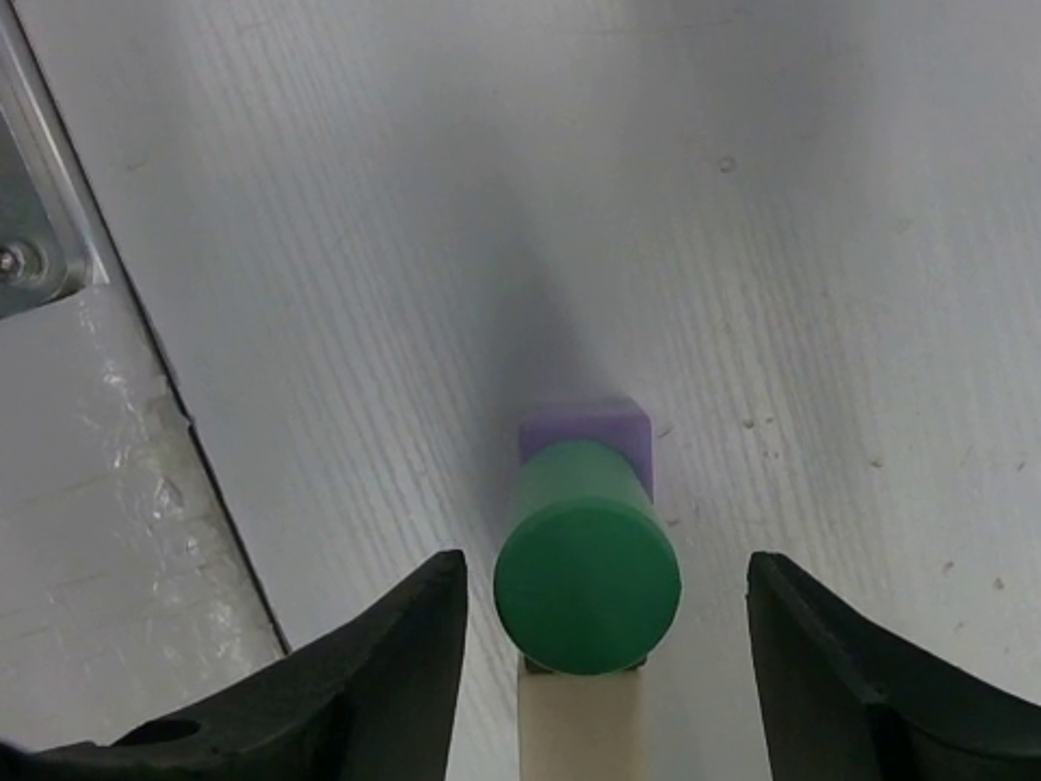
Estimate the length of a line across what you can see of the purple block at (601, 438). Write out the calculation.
Real size ≈ 3.1 cm
Opposite edges: (524, 418), (651, 452)
Apparent size = sqrt((651 - 524)^2 + (452 - 418)^2) = 131 px
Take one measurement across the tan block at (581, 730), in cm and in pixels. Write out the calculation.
Real size ≈ 3.0 cm
Opposite edges: (518, 730), (643, 730)
Apparent size = 643 - 518 = 125 px
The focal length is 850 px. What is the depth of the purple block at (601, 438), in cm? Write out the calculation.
Depth = focal length * real size / apparent size = 850 * 3.1 / 131 = 20.1 cm
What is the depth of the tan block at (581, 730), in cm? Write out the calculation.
Depth = focal length * real size / apparent size = 850 * 3.0 / 125 = 20.4 cm
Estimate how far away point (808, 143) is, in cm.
21.0
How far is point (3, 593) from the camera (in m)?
0.207
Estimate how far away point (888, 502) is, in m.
0.227
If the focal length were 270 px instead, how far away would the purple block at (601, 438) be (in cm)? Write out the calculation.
Depth = focal length * real size / apparent size = 270 * 3.1 / 131 = 6.4 cm
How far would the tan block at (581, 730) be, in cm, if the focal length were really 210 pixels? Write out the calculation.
Depth = focal length * real size / apparent size = 210 * 3.0 / 125 = 5.0 cm
